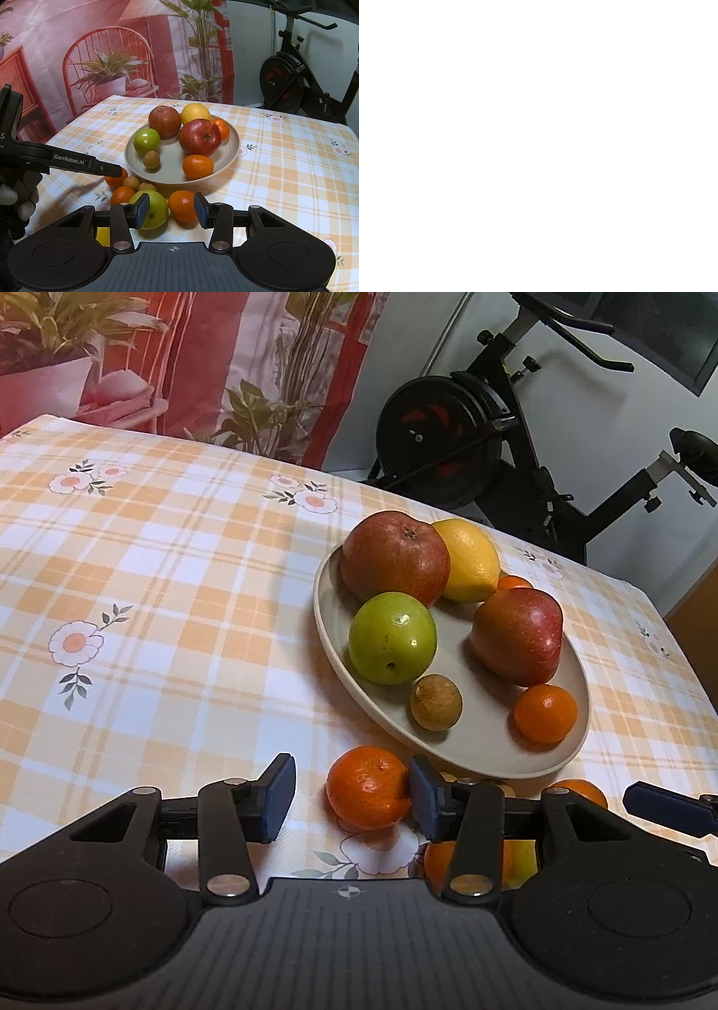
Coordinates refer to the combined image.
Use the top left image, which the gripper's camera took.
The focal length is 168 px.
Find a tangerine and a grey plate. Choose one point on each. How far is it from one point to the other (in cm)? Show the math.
Tangerine: at (181, 207), depth ≈ 17.7 cm
Grey plate: at (170, 167), depth ≈ 26.5 cm
Difference in the image plane ≈ 4.1 cm
Depth difference = 26.5 − 17.7 = 8.8 cm
Distance = √(difference in the image plane² + depth difference²) = √(4.1² + 8.8²) = 9.7 cm
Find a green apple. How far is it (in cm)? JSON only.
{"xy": [154, 211], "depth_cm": 17.2}
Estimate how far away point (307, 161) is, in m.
0.220
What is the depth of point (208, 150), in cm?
23.8
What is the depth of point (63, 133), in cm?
45.7
